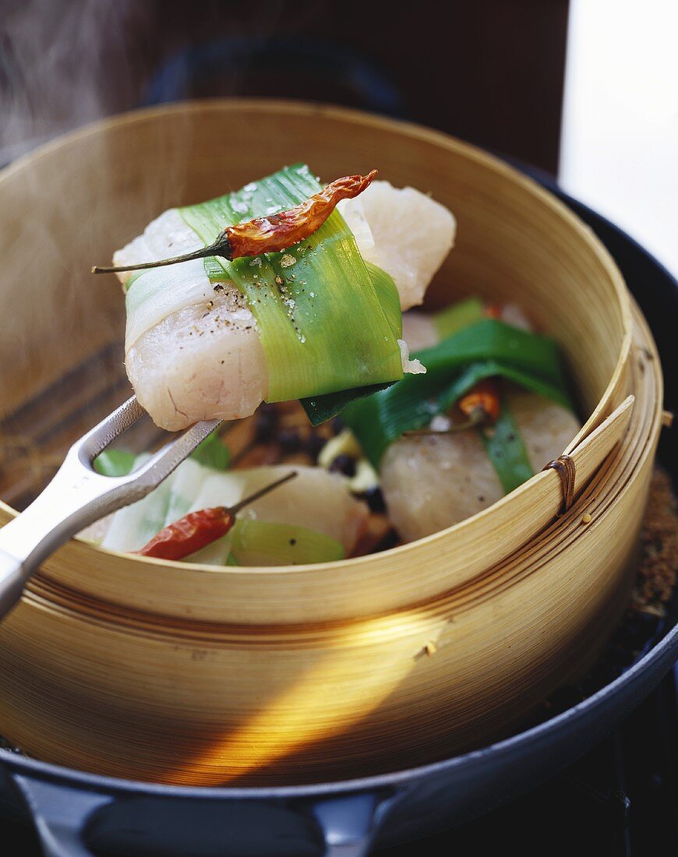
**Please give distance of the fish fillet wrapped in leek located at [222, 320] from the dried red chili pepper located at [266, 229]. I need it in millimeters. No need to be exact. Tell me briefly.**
Approximately 24 millimeters.

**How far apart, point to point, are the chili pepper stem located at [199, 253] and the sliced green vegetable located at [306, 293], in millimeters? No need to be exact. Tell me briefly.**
They're about 27 millimeters apart.

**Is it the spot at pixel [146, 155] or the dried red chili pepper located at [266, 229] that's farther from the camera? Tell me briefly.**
The spot at pixel [146, 155] sits farther back.

